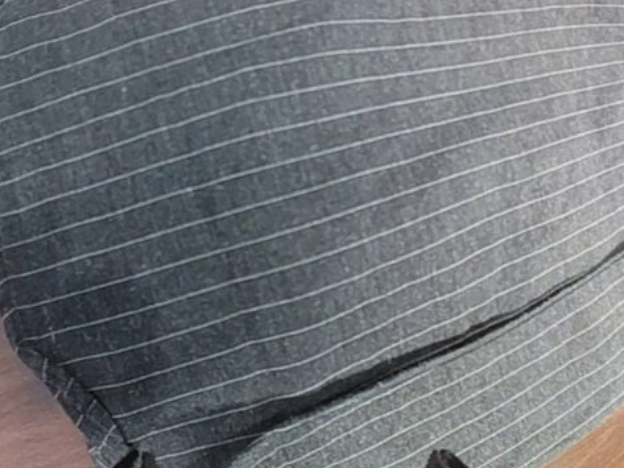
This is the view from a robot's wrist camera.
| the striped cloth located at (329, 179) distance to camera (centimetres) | 16 |
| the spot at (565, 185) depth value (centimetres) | 20 |
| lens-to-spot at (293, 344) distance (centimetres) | 16 |
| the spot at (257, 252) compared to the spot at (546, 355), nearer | spot at (257, 252) |
